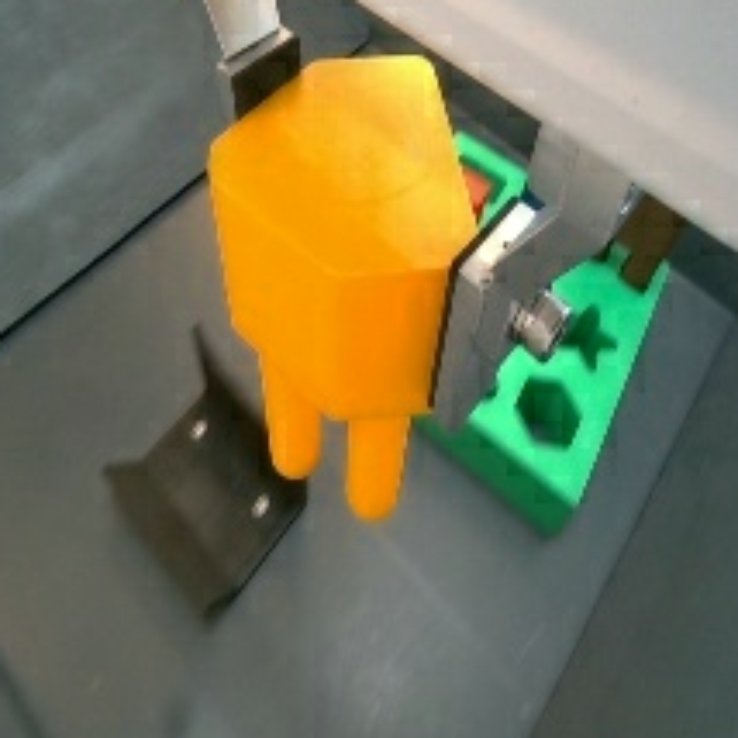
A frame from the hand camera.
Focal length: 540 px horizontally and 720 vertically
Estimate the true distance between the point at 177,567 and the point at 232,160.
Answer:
My estimate is 29.5 cm.
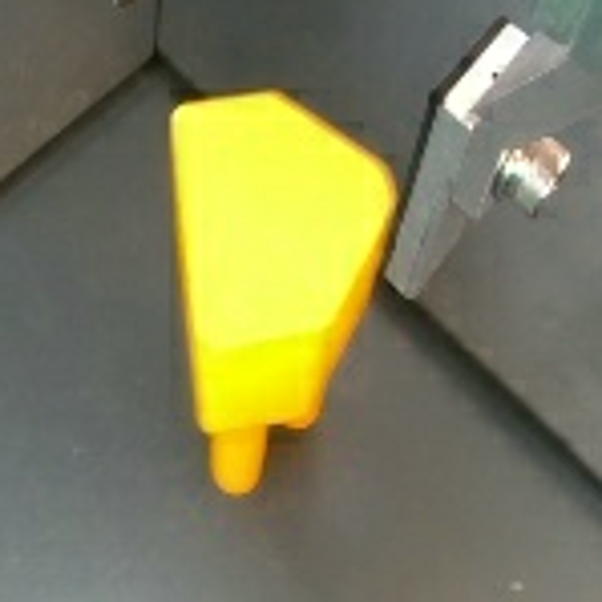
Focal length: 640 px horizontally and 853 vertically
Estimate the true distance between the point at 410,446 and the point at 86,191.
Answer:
My estimate is 16.8 cm.
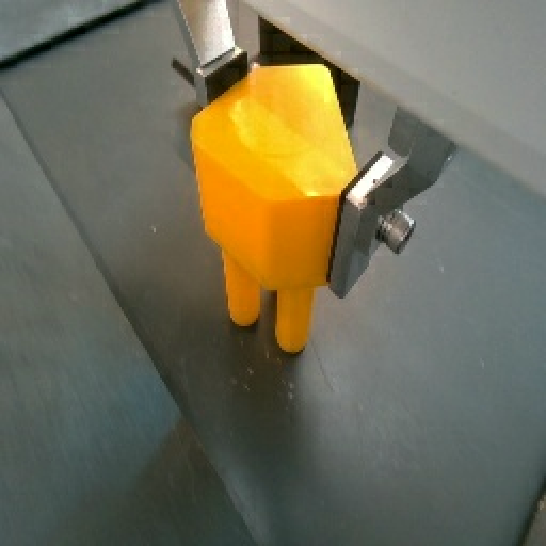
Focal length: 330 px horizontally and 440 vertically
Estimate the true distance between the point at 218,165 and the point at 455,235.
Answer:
My estimate is 19.2 cm.
